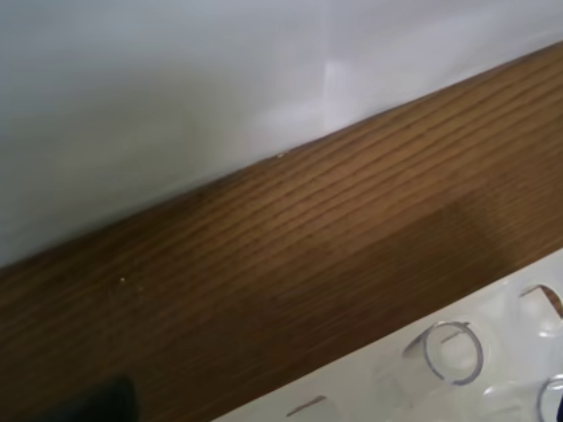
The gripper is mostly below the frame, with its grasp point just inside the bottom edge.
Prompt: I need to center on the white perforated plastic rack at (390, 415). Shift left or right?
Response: That's right.

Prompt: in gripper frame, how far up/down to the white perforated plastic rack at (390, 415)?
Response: Go 3.9 centimetres down.

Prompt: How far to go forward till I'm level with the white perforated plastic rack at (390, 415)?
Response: 3.1 centimetres forward.

